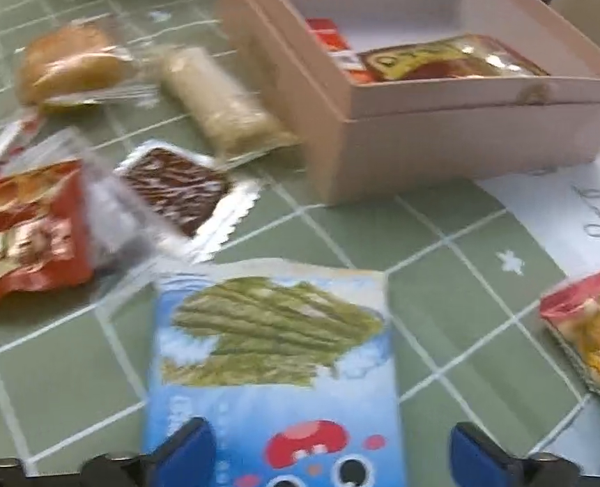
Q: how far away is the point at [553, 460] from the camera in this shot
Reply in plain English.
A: Maybe 90 mm.
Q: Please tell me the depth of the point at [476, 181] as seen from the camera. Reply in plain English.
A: That's 270 mm.
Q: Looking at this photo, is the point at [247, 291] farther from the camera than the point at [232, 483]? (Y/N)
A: Y
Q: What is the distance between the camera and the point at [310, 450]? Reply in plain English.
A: About 154 mm.
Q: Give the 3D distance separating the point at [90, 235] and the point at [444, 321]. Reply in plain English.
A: Around 153 mm.
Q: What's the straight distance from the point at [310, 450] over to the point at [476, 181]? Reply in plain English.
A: Around 178 mm, point to point.
